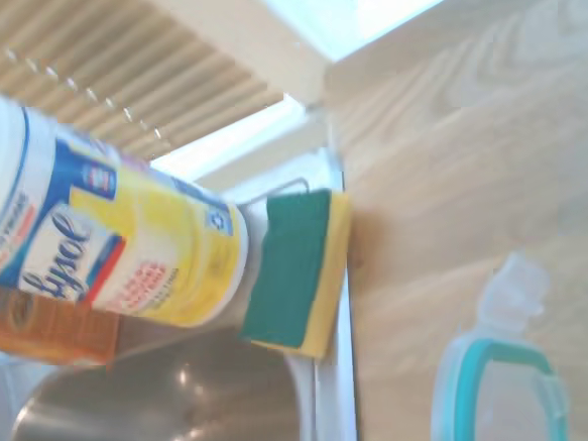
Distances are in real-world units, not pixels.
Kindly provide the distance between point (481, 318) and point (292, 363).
13.3 centimetres
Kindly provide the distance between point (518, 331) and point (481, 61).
17.0 centimetres
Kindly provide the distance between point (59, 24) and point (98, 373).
29.8 centimetres
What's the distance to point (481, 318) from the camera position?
32.0 centimetres
